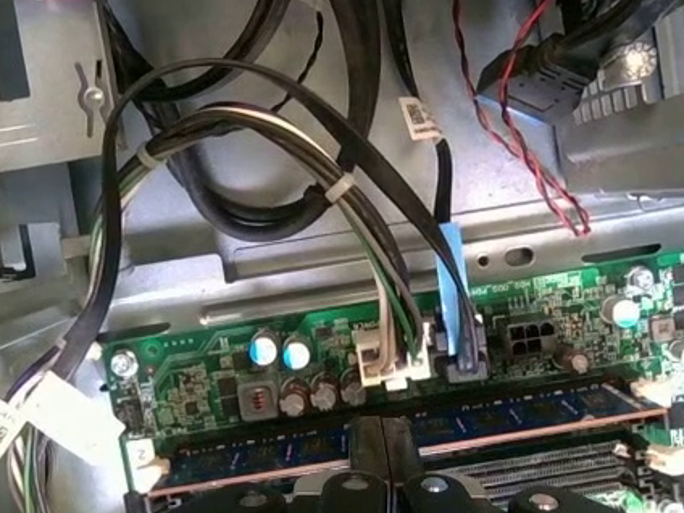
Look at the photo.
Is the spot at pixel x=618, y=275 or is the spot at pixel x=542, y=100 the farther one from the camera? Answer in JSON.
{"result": "spot at pixel x=618, y=275"}
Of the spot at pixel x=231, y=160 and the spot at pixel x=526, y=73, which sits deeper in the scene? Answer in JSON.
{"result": "spot at pixel x=231, y=160"}
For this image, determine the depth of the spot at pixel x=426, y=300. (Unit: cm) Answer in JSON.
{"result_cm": 18.6}
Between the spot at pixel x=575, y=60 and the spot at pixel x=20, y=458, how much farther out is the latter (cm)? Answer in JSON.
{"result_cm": 4.9}
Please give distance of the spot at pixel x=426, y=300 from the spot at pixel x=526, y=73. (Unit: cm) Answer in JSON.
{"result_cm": 7.0}
